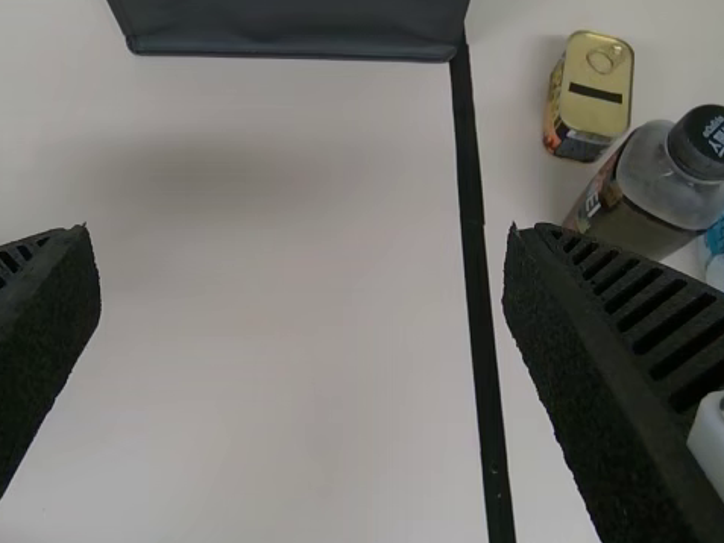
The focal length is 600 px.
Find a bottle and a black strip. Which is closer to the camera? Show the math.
Bottle: pixel (657, 193), depth ≈ 34.5 cm
Black strip: pixel (466, 132), depth ≈ 51.3 cm
Compare the depths: 34.5 < 51.3
Closer: bottle
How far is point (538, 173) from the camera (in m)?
0.497
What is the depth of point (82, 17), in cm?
56.2
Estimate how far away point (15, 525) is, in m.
0.382
